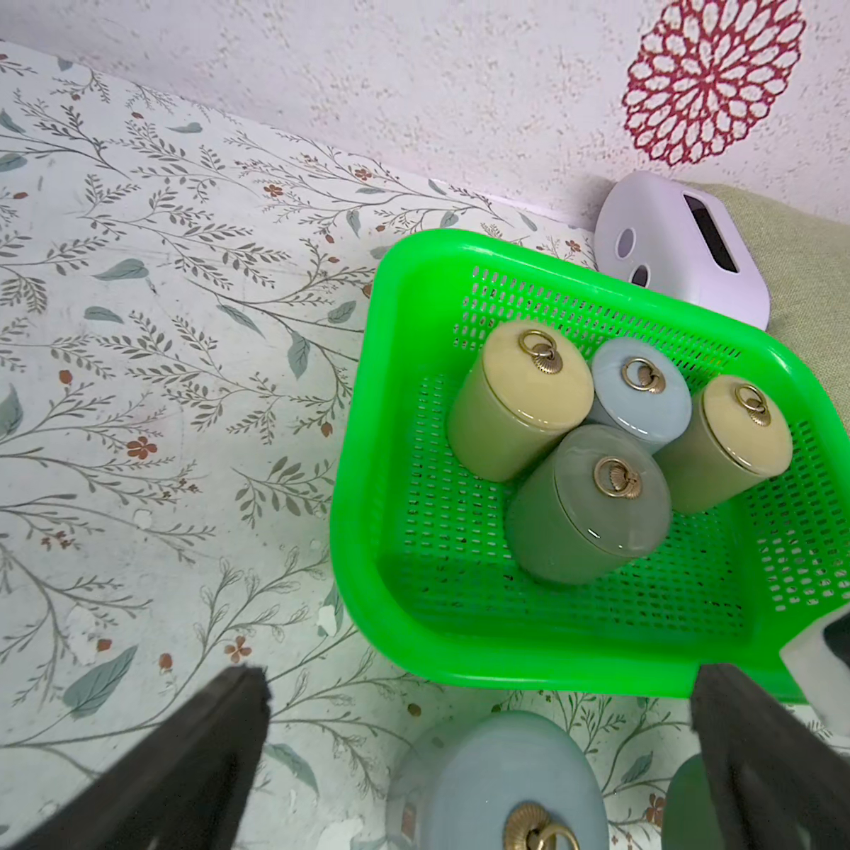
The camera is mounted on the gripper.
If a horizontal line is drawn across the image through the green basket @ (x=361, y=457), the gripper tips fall below it.
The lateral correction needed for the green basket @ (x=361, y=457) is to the left.
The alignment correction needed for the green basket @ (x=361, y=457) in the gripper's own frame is 62 millimeters left and 29 millimeters down.
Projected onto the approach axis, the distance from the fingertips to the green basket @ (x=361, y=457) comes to 133 millimeters.
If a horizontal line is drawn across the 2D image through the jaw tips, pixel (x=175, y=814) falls below it.
